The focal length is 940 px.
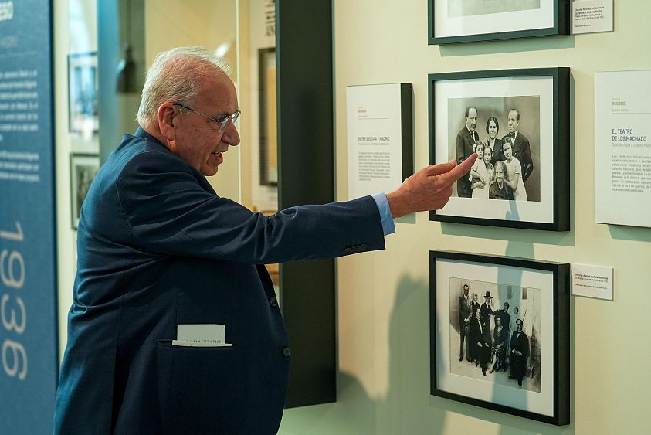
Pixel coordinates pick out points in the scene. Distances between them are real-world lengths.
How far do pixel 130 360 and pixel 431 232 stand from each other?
2.99 feet

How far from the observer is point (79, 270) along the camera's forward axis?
2.50 m

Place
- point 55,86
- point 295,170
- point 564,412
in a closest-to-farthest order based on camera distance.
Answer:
1. point 564,412
2. point 295,170
3. point 55,86

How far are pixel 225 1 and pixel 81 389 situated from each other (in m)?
1.49

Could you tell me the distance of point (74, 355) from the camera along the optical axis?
2.45m

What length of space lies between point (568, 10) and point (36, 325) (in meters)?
3.02

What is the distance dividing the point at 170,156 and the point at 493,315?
3.12 feet

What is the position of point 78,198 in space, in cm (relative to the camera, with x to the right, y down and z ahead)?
(-109, -8, 412)

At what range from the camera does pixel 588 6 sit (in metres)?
2.22

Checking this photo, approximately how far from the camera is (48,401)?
4252 millimetres

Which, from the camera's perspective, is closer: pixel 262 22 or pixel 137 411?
pixel 137 411

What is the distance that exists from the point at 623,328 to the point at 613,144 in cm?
44

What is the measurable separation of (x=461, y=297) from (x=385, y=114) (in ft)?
1.94

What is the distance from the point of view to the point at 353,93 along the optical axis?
2892mm

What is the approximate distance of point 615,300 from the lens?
222 centimetres

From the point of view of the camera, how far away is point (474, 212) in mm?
2523

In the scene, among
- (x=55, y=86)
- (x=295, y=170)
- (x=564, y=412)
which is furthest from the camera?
(x=55, y=86)

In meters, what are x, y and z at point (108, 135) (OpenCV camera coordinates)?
(-0.90, -0.34, 3.88)

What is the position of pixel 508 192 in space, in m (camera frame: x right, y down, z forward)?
(0.48, -0.07, 2.44)

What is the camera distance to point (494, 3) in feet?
7.95

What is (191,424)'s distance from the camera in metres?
2.40

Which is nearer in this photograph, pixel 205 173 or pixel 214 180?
pixel 205 173

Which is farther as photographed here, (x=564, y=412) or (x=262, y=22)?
(x=262, y=22)
